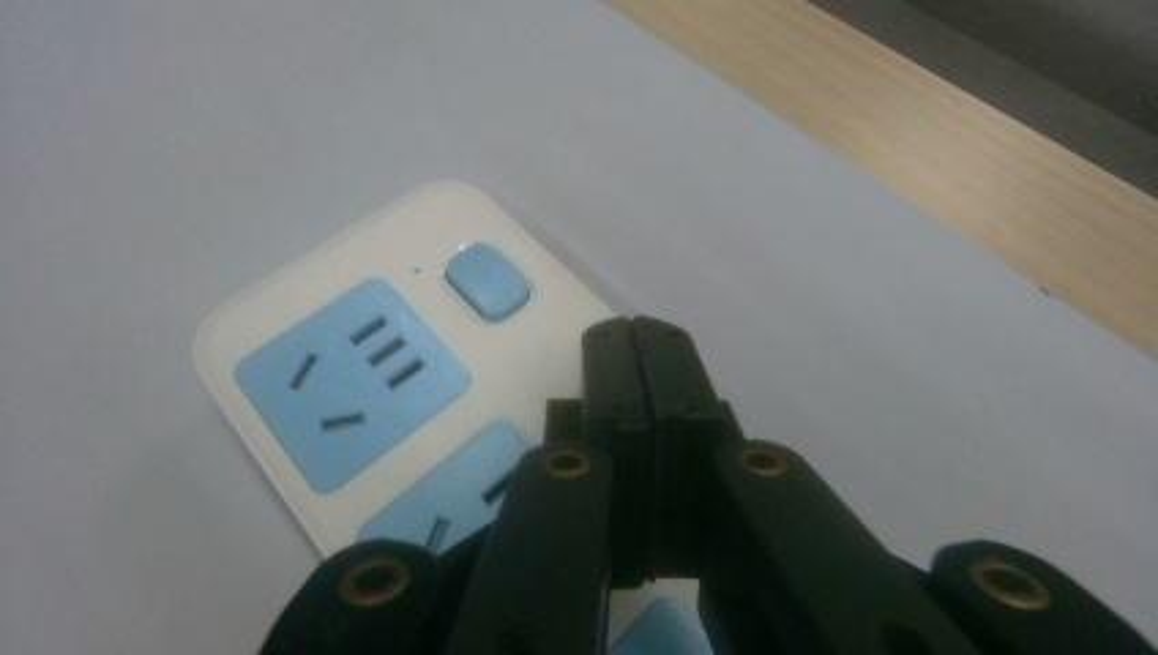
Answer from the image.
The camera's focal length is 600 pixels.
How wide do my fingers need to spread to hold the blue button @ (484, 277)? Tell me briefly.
Somewhere near 1.2 centimetres.
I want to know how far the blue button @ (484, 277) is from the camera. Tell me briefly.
12.7 centimetres or so.
